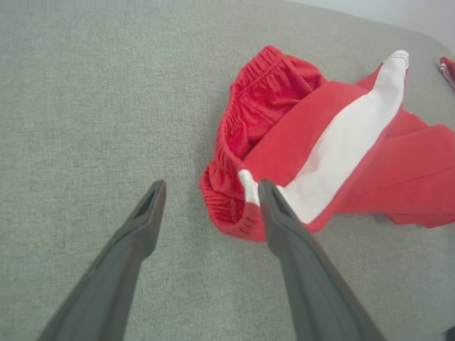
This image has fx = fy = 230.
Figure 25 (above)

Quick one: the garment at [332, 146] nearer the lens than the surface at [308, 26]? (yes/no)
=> yes
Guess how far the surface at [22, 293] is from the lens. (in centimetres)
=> about 12.1 centimeters
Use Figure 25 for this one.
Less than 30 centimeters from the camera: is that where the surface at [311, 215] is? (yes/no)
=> yes
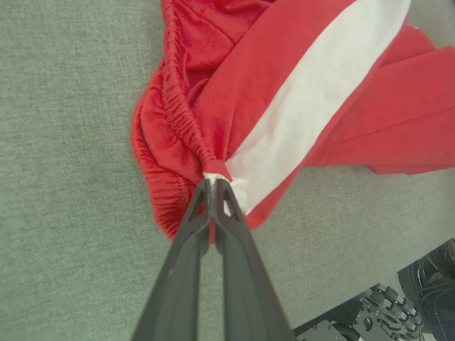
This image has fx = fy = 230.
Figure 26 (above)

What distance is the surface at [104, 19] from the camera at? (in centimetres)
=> about 12.6 centimeters
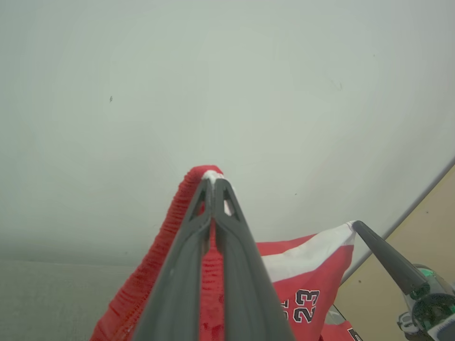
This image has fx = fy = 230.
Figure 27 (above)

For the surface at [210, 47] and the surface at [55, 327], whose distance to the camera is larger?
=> the surface at [210, 47]
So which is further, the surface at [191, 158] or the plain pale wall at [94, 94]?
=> the surface at [191, 158]
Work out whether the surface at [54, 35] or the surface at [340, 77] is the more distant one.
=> the surface at [340, 77]
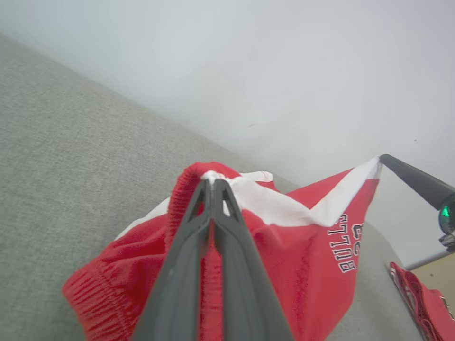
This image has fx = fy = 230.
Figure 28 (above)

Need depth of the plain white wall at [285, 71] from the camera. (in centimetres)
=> about 44.2 centimeters
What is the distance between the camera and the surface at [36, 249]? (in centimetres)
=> about 12.0 centimeters
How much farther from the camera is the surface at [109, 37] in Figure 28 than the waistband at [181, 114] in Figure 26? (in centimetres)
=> 25.1 centimeters
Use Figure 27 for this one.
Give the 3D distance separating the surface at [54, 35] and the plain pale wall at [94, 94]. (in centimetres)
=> about 9.1 centimeters
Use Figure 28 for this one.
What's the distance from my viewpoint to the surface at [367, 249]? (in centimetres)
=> about 44.2 centimeters
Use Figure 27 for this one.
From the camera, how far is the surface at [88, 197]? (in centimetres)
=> about 42.2 centimeters
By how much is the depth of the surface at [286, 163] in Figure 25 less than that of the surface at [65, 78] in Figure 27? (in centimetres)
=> 16.3 centimeters
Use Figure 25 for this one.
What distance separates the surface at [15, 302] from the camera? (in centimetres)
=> about 11.9 centimeters
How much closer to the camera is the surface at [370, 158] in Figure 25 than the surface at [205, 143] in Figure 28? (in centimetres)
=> 16.6 centimeters
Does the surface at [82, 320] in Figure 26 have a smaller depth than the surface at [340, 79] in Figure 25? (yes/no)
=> yes
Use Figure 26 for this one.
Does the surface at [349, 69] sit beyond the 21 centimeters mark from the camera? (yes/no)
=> no
